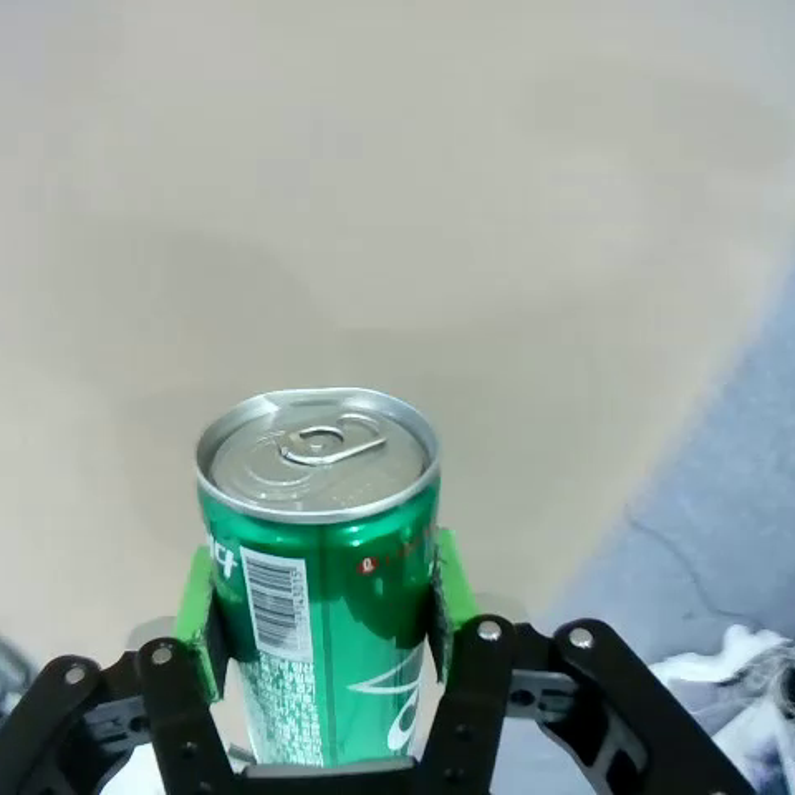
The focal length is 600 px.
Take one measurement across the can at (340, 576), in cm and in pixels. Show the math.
Real size ~ 4.5 cm
Edges: (214, 576), (429, 576)
Apparent size = 429 - 214 = 215 px
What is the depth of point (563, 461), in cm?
20.4
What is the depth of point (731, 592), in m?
1.24
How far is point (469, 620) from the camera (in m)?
0.11
